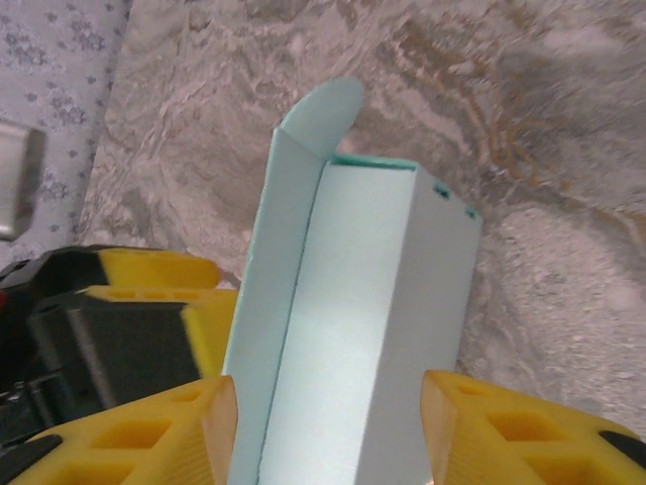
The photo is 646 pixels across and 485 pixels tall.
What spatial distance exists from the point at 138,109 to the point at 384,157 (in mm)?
380

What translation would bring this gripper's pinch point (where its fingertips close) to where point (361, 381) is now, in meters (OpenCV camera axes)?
(0.013, 0.015, 0.049)

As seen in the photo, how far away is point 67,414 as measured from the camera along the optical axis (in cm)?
13.3

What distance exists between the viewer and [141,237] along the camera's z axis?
0.450 meters

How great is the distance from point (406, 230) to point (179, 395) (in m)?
0.097

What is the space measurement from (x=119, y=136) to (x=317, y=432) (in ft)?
1.689

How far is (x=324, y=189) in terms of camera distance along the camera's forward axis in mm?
159

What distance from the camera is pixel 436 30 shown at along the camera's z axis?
262 millimetres

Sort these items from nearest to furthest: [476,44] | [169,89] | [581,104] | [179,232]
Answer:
[581,104] → [476,44] → [179,232] → [169,89]

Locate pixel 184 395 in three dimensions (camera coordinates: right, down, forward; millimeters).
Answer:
(-29, 31, 80)

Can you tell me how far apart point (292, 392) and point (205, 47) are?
409 mm

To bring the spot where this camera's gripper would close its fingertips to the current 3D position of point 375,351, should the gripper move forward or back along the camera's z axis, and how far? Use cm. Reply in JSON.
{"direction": "forward", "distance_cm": 4.9}

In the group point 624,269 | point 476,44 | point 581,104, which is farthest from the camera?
point 476,44

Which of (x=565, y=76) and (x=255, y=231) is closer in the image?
(x=255, y=231)

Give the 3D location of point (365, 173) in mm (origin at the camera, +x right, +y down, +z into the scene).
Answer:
(16, -27, 154)

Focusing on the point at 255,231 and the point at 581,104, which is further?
the point at 581,104

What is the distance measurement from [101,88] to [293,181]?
60.1 centimetres

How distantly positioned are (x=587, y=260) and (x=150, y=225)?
41.1cm

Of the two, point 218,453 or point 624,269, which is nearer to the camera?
point 218,453

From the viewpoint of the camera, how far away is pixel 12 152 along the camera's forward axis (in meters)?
0.134

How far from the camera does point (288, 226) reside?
14.8 cm

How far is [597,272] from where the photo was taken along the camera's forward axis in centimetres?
18.9

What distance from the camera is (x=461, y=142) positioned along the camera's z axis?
0.240 m

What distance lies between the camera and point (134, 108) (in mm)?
513

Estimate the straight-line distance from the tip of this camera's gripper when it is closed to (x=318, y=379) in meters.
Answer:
0.057

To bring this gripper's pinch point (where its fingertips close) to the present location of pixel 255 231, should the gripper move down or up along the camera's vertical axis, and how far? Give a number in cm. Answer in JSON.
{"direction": "up", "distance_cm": 3.9}

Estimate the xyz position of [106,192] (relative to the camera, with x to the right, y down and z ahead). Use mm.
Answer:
(-291, -68, 524)
